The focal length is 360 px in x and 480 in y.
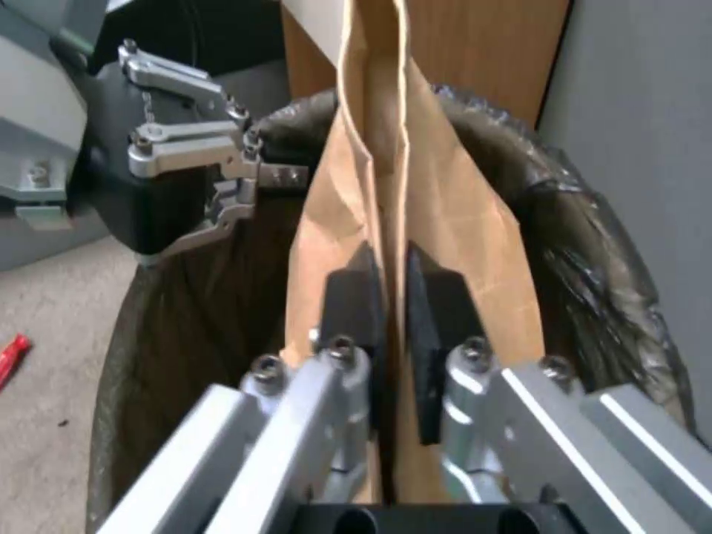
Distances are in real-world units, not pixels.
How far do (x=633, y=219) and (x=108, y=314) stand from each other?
825 mm

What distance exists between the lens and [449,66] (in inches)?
17.17

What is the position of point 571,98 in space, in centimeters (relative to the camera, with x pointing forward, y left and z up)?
(52.6, -31.1, 18.1)

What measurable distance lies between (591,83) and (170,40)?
665mm

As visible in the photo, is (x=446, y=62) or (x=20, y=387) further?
(x=20, y=387)

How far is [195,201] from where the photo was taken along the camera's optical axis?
0.593 ft

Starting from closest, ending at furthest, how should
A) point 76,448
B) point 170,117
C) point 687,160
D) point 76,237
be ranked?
1. point 170,117
2. point 687,160
3. point 76,448
4. point 76,237

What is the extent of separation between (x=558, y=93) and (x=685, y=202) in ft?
0.650

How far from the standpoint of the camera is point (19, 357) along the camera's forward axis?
22.08 inches

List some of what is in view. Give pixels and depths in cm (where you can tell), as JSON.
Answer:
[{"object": "bag", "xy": [453, 216]}, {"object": "red scrap", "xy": [12, 355], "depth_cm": 55.0}]

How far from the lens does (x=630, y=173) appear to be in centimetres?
48.2

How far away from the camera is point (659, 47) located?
415 mm

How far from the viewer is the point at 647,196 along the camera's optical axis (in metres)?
0.472

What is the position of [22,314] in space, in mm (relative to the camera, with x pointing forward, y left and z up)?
(604, 570, -66)

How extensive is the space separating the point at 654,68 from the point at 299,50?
553 mm

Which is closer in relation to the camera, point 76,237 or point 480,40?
point 480,40

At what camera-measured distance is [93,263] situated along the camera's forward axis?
2.187 ft

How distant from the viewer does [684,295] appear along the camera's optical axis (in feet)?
1.529
